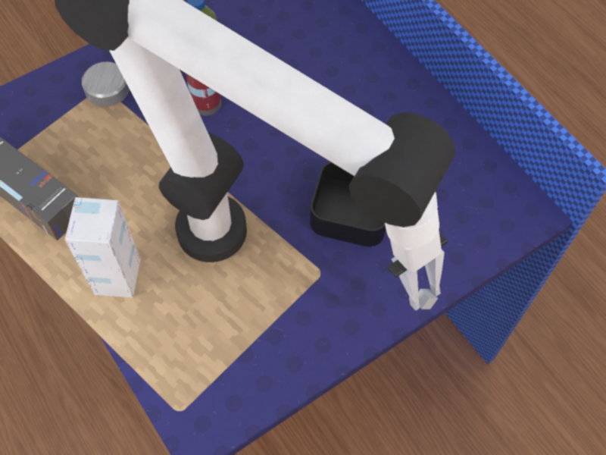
> Does the can @ (104, 84) sit beyond the 3 meters mark from the camera? Yes or no?
no
> Distance of the box @ (103, 246) from the lens?
1.16 meters
> Okay, how far behind the cube @ (426, 299) does the bin @ (342, 211) sit?
0.24 meters
> Tell me the distance between the camera and pixel (347, 183).
1.43 meters
> does pixel (295, 327) sit further than 2.1 meters away from the lens
Yes or no?
no
